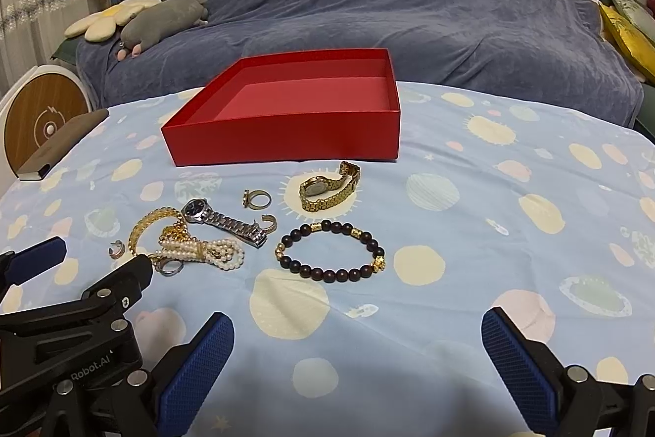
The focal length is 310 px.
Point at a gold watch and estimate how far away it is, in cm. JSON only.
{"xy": [317, 185], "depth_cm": 24.4}
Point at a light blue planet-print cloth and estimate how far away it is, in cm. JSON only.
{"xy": [358, 413], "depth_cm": 13.4}
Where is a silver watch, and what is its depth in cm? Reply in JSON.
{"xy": [196, 210], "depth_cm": 23.5}
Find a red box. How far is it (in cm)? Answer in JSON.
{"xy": [295, 123], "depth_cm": 25.4}
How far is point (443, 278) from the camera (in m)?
0.192
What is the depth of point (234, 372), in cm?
14.7
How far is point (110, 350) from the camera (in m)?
0.076
